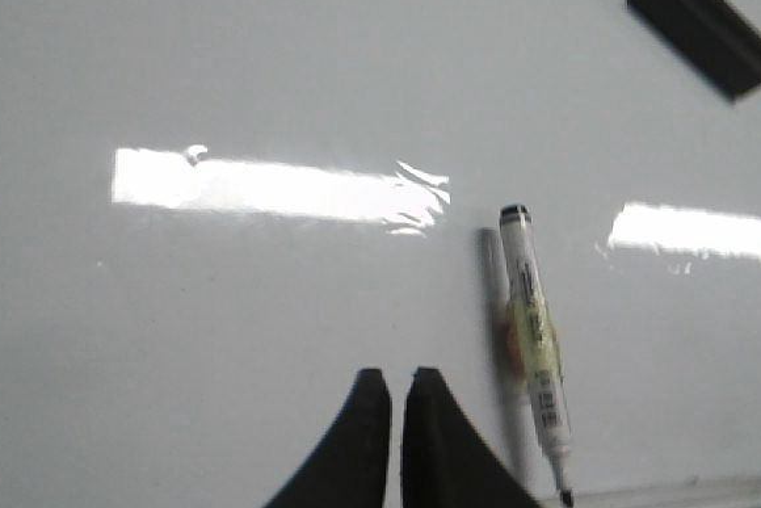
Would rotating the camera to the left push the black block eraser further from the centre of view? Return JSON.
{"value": "yes"}
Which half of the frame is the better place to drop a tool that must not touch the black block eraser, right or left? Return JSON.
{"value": "left"}
